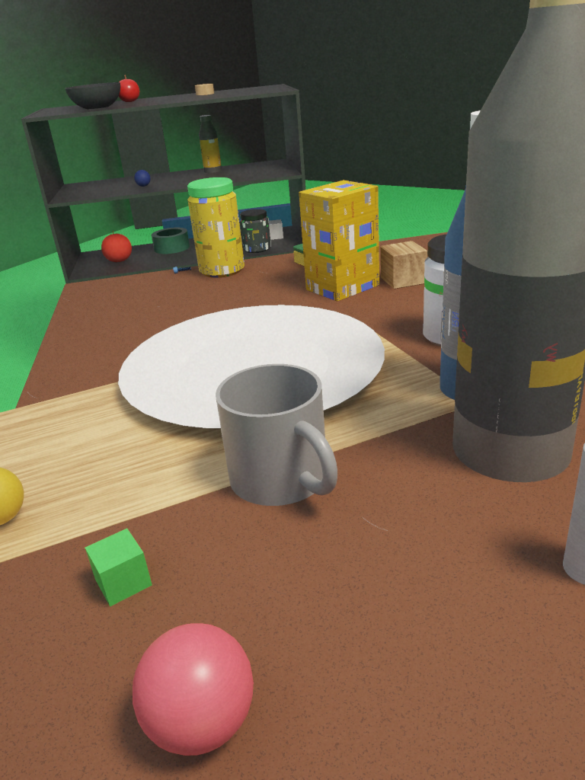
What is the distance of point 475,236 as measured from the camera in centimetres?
39.6

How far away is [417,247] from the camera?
797 millimetres

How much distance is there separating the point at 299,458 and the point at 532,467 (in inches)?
6.50

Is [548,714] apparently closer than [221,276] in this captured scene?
Yes

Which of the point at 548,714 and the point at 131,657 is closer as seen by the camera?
the point at 548,714

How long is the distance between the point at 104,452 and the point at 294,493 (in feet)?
0.592

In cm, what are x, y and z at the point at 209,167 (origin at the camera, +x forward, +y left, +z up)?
(180.4, 23.6, 63.4)

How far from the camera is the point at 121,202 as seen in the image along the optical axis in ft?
12.349

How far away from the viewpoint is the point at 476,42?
3541 mm

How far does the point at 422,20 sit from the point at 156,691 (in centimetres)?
415.1

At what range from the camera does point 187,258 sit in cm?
180.0

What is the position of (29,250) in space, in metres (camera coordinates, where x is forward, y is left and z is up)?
(3.358, 1.398, 0.739)

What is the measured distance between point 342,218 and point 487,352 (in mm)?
372

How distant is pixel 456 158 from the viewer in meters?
3.896

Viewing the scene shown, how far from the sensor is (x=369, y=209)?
2.498 ft

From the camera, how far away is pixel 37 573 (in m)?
0.415

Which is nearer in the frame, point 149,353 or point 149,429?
point 149,429
